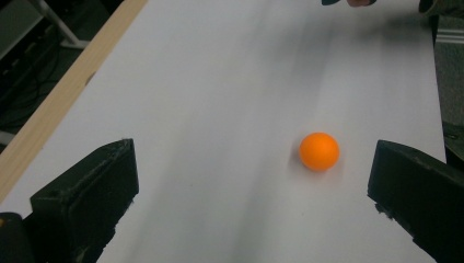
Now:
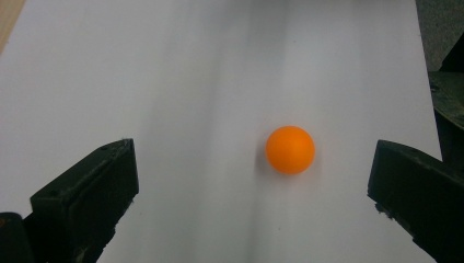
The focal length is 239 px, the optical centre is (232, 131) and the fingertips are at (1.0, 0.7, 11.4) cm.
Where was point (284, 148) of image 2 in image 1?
[314, 149]
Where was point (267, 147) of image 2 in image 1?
[300, 147]
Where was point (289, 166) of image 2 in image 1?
[317, 161]
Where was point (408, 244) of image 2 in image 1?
[410, 244]
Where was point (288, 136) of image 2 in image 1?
[317, 139]
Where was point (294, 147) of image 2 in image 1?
[322, 148]
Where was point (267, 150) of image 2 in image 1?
[300, 150]
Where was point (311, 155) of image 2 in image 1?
[336, 155]
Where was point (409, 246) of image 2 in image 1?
[411, 245]
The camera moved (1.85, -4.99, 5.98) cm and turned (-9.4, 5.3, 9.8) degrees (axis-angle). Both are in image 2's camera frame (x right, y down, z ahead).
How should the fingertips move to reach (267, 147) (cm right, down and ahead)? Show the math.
Same point in image 1: (300, 147)
Lens distortion: small
Corrected for the turn = (300, 147) rotated by (9.4, -5.3, -9.8) degrees = (275, 98)
Shift in y = 98 − 147 = -49 px
Pixels from centre = 98 − 131 = -33 px
Depth = (focal length × move down − pixels from centre × move ahead) ÷ shift = (239 × (-4.99) − (-33) × 5.98) ÷ (-49) = (-1192.61 − (-197.34)) ÷ (-49) = -995.27 ÷ (-49) = 20.3 cm
Right of the camera = (x − centre x) × depth ÷ focal length = (267 − 232) × 20.3 ÷ 239 = 3.0 cm
Down from the camera = (y − centre y) × depth ÷ focal length = (147 − 131) × 20.3 ÷ 239 = 1.4 cm
From the fingertips = (right, down, depth) − fingertips = (3.0, 1.4, 20.3) − (1.0, 0.7, 11.4) = (2.0, 0.7, 8.9) cm
Between the fingers? no
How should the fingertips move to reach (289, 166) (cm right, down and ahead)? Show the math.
Same point in image 1: (317, 161)
Lens distortion: small
Corrected for the turn = (317, 161) rotated by (9.4, -5.3, -9.8) degrees = (293, 109)
Shift in y = 109 − 166 = -57 px
Pixels from centre = 109 − 131 = -22 px
Depth = (focal length × move down − pixels from centre × move ahead) ÷ shift = (239 × (-4.99) − (-22) × 5.98) ÷ (-57) = (-1192.61 − (-131.56)) ÷ (-57) = -1061.05 ÷ (-57) = 18.6 cm
Right of the camera = (x − centre x) × depth ÷ focal length = (289 − 232) × 18.6 ÷ 239 = 4.4 cm
Down from the camera = (y − centre y) × depth ÷ focal length = (166 − 131) × 18.6 ÷ 239 = 2.7 cm
From the fingertips = (right, down, depth) − fingertips = (4.4, 2.7, 18.6) − (1.0, 0.7, 11.4) = (3.4, 2.0, 7.2) cm
Between the fingers? no
